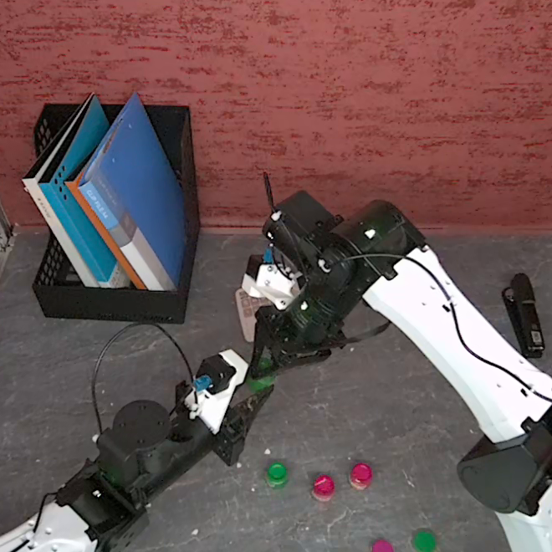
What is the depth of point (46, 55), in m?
0.972
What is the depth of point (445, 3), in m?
0.902
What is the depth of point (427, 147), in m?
1.102
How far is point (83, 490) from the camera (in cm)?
62.5
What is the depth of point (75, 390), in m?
1.000
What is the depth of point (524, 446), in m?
0.494
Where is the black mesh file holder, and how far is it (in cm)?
(61, 291), 109.7 cm
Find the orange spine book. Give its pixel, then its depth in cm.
(135, 281), 102.0 cm
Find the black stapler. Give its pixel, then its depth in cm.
(519, 297), 110.1 cm
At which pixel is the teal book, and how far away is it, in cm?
(58, 194), 88.8 cm
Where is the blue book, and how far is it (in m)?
(130, 180), 0.924 m
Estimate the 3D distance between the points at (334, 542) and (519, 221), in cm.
76.6
